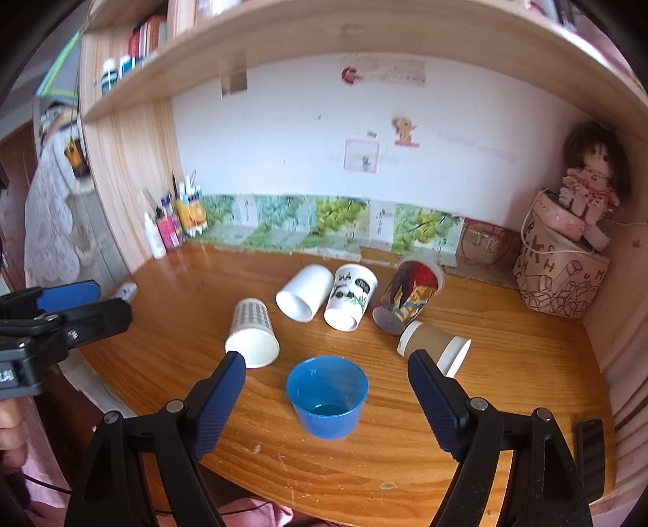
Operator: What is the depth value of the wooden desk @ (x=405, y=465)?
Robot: 21.5 cm
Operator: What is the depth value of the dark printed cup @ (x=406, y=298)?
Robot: 34.0 cm
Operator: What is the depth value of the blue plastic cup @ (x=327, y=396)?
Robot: 26.8 cm
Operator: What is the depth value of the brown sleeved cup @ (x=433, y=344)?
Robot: 28.0 cm
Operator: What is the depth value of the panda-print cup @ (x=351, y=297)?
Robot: 35.4 cm
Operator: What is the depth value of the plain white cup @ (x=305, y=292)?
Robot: 36.9 cm
